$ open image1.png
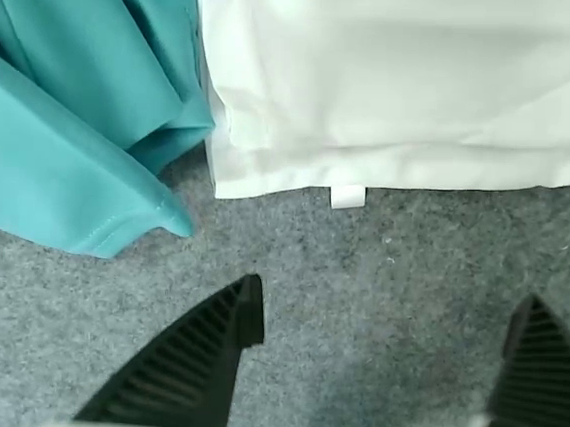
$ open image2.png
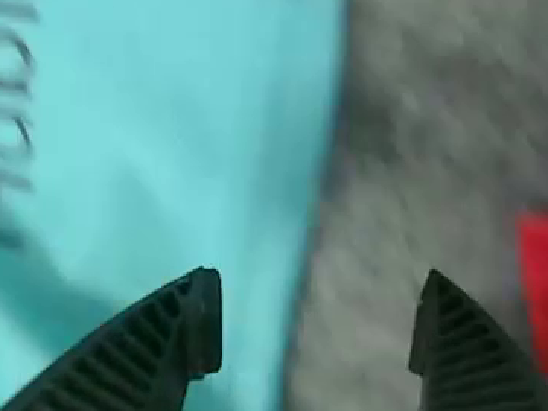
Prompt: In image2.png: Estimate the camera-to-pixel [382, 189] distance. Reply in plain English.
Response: I'd estimate 0.167 m.

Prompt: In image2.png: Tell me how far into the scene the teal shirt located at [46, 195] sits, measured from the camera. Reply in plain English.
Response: That's 0.165 m.

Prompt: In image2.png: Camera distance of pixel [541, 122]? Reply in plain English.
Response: 0.165 m, roughly.

